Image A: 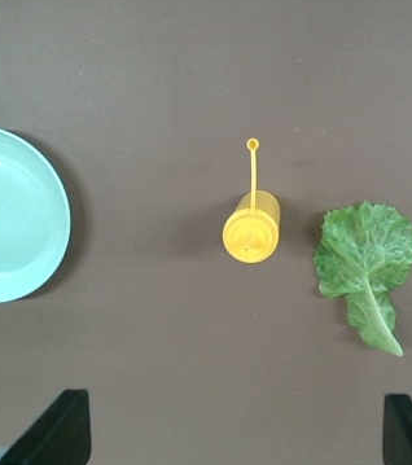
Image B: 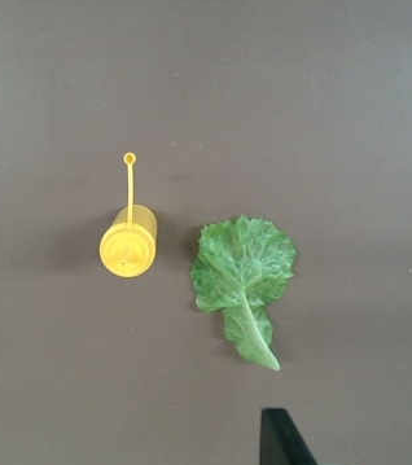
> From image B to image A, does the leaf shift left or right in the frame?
right
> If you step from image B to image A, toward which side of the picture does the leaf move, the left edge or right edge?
right edge
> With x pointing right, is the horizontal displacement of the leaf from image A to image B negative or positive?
negative
